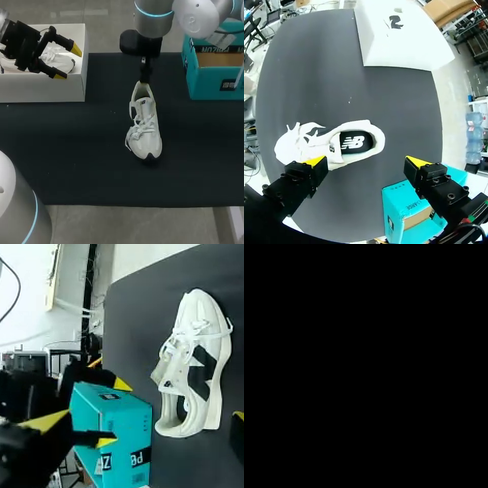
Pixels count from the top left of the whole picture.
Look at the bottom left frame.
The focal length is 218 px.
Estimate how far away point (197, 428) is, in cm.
38.0
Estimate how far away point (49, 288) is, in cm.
285.4
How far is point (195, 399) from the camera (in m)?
0.37
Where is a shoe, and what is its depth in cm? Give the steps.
Position in the image: (190, 365)
Edge pixels: (158, 358), (222, 369)
Size in the image = sqrt((222 - 158)^2 + (369 - 358)^2) = 65 px
Real size ≈ 12.2 cm
Depth = focal length * real size / size in the image = 218 * 12.2 / 65 = 40.9 cm
